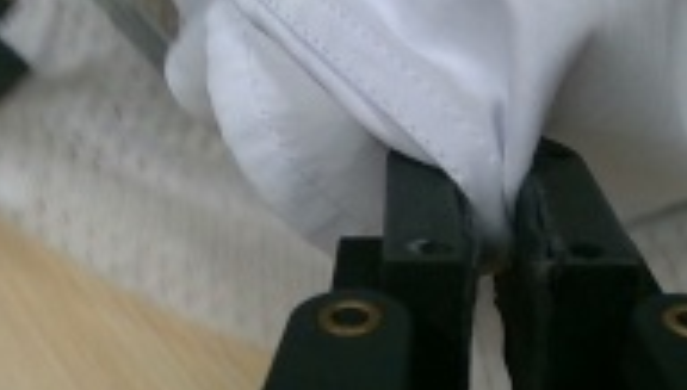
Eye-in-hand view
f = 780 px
- Say how far the point at (x=80, y=130) is from the point at (x=116, y=180). Measure in meters.
= 0.017
- Depth estimate for the point at (x=62, y=23), please. Measure in meters.
= 0.197
- Range to the point at (x=116, y=180) in meters?
= 0.206
- Can you see whether the point at (x=420, y=8) or the point at (x=66, y=223) is farther from the camera?
= point at (x=66, y=223)
